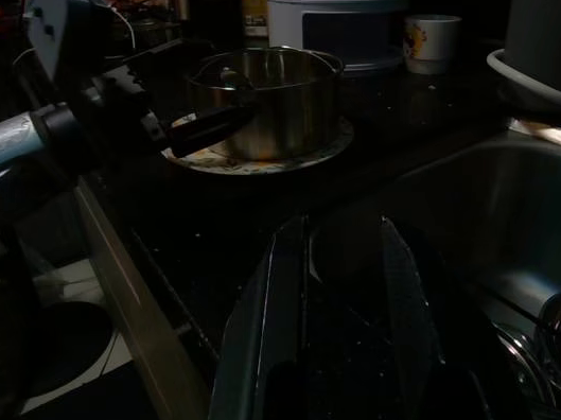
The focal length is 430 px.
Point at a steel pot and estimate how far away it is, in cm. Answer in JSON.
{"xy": [308, 92], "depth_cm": 37.1}
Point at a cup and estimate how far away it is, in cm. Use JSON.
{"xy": [431, 34], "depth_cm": 64.4}
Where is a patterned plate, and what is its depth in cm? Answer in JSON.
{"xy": [207, 161], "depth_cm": 38.2}
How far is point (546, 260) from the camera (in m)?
0.510
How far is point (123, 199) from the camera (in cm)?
33.8
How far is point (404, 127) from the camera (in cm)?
47.6
